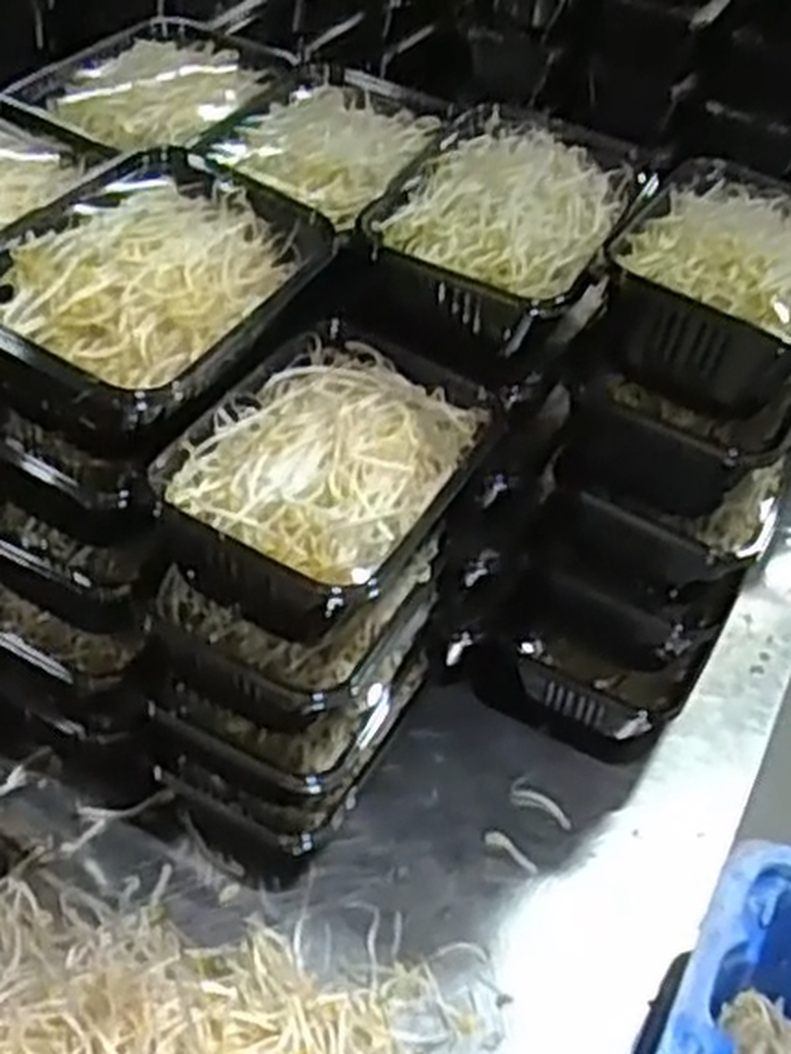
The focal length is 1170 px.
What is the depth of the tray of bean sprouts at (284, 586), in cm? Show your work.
Edge pixels: (202, 589), (431, 360)
True span ≈ 16.1 cm
Span in pixels = √((431 − 202)² + (589 − 360)²) = 324 px
Depth = focal length × true span / span in pixels = 1170 × 16.1 / 324 = 58.1 cm
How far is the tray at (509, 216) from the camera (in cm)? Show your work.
Edge pixels: (558, 121), (424, 329)
True span ≈ 13.9 cm
Span in pixels = √((558 − 424)² + (329 − 121)²) = 247 px
Depth = focal length × true span / span in pixels = 1170 × 13.9 / 247 = 65.8 cm
